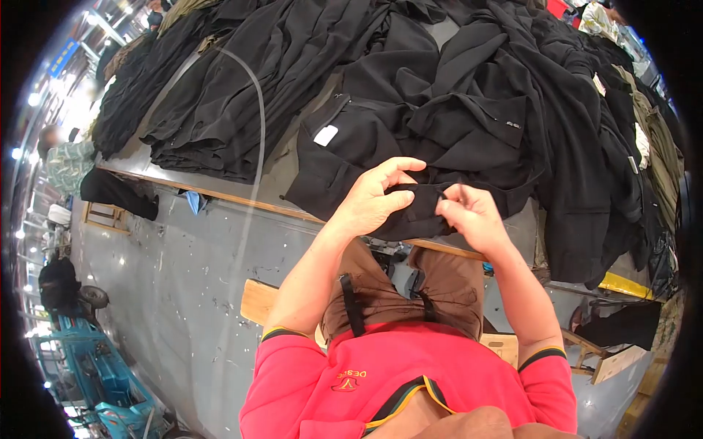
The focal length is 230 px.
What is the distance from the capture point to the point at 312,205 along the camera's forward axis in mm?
321

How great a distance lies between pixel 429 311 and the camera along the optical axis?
16.04 inches

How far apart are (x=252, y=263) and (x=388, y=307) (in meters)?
1.003

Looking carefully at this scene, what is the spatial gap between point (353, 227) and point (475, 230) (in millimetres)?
148

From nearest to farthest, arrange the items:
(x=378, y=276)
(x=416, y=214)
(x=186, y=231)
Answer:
1. (x=416, y=214)
2. (x=378, y=276)
3. (x=186, y=231)

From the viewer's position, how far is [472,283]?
46.5 centimetres

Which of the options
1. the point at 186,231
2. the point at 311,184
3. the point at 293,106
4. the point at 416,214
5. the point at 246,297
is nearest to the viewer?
the point at 416,214

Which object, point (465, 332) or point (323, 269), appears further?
point (465, 332)

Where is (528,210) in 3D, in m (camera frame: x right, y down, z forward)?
(0.306, -0.032, 0.298)

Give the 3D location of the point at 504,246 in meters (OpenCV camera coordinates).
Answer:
(0.191, 0.022, 0.233)

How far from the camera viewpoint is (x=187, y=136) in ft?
0.942

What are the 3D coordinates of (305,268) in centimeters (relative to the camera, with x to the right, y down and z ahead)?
(-6.0, 5.2, 28.7)

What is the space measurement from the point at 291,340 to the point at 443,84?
44.4cm

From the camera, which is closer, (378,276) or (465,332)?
(465,332)

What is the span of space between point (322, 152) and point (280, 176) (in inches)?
3.85

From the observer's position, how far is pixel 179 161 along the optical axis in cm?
35.7

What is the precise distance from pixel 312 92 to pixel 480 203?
361mm

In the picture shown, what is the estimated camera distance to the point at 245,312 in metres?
0.609

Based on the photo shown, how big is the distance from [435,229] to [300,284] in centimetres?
19.1

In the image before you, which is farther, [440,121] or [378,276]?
[378,276]

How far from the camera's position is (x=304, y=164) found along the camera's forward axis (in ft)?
1.018

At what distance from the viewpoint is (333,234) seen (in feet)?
0.886

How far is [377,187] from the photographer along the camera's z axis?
0.843 ft
